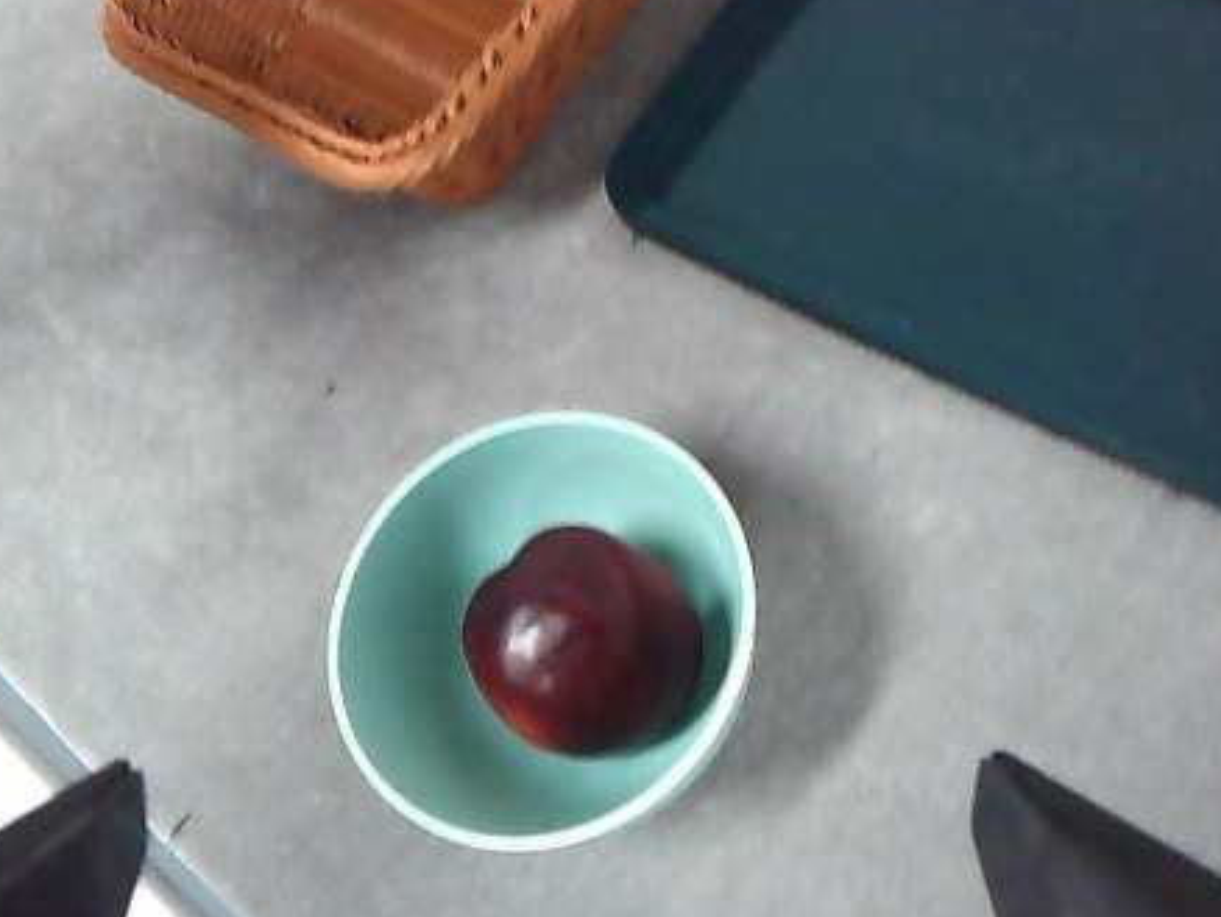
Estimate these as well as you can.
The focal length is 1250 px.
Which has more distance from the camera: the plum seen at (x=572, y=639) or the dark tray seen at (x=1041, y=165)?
dark tray
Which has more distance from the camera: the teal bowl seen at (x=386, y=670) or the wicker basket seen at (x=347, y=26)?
wicker basket
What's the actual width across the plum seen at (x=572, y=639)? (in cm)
6.1
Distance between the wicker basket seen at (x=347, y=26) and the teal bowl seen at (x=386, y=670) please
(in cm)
28.8
